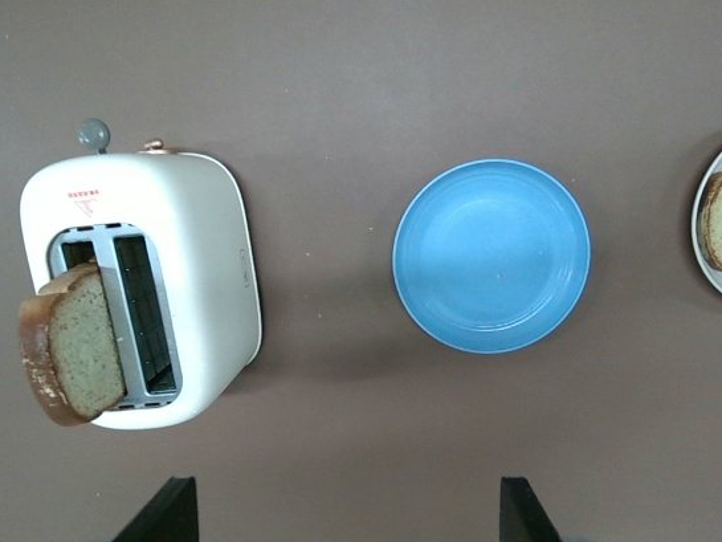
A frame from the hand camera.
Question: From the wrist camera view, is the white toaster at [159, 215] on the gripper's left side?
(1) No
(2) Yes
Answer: (2)

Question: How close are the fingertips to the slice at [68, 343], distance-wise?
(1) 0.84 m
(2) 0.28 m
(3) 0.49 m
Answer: (2)

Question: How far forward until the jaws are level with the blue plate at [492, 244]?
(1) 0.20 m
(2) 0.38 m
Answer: (2)

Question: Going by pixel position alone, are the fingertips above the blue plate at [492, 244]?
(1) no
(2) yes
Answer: (1)

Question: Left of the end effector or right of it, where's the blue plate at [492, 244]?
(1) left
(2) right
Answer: (2)

